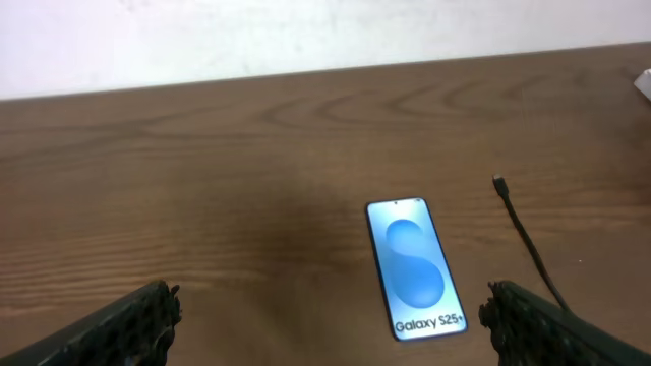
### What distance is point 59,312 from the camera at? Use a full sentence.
The distance from the camera to point 59,312 is 0.338 metres.

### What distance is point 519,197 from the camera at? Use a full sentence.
The distance from the camera to point 519,197 is 0.421 metres.

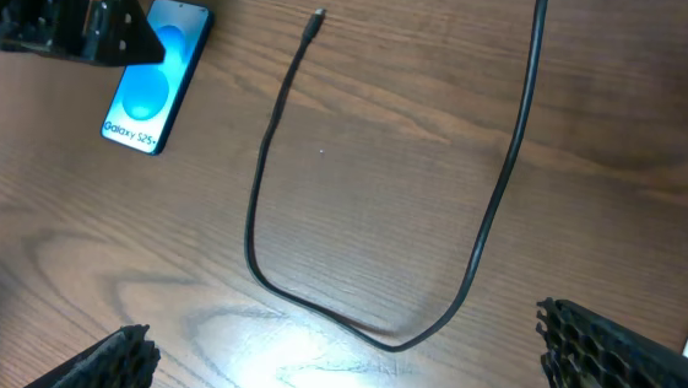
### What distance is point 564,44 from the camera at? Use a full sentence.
The distance from the camera to point 564,44 is 0.318 metres.

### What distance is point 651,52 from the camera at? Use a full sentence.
The distance from the camera to point 651,52 is 0.304 metres.

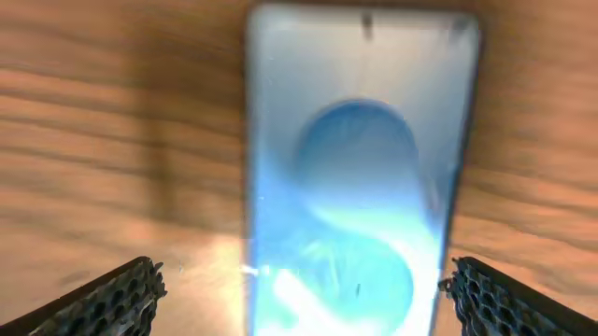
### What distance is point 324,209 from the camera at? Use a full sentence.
The distance from the camera to point 324,209 is 0.119 metres.

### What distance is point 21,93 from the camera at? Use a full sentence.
The distance from the camera to point 21,93 is 0.105 metres.

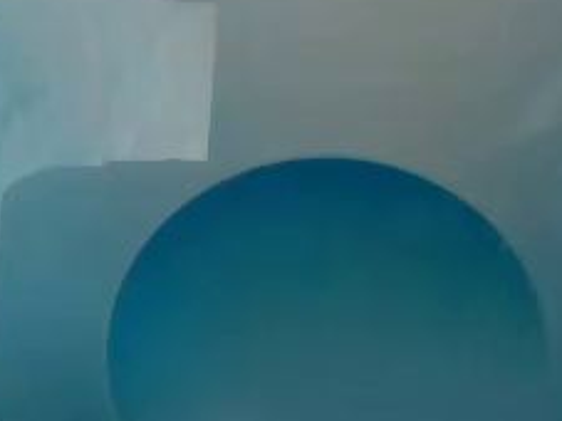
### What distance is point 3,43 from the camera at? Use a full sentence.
The distance from the camera to point 3,43 is 0.074 metres.

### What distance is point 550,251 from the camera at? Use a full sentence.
The distance from the camera to point 550,251 is 0.076 metres.

